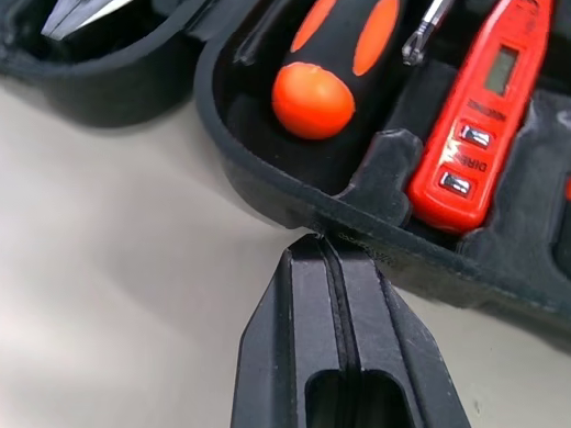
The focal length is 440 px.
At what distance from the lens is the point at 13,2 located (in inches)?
4.65

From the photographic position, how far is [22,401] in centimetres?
9.6

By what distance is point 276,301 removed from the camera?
73 millimetres

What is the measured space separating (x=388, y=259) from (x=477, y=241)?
1.8cm

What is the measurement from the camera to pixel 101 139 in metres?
0.124

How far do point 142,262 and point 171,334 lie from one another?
0.065 ft

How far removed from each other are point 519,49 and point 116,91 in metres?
0.102

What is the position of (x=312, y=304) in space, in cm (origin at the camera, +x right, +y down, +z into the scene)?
(0.4, 1.5, 6.9)

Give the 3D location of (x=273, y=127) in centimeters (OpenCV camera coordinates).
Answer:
(-0.3, -2.3, 11.5)

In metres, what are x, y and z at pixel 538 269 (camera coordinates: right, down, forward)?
(0.051, 0.011, 0.087)

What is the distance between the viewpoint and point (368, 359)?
0.060m

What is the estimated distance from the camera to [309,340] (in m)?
0.062

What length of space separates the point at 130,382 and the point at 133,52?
0.256ft

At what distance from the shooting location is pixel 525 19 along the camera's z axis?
0.113m

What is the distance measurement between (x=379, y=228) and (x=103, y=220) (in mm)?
72

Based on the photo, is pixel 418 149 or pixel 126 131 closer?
pixel 418 149

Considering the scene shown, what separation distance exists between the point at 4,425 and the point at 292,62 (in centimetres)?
10.6

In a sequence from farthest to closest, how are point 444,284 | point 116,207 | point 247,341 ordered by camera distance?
point 116,207, point 444,284, point 247,341

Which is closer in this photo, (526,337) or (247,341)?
(247,341)

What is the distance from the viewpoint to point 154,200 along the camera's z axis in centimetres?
11.5

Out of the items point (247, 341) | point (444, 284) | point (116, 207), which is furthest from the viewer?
point (116, 207)

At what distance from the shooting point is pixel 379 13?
4.41 inches
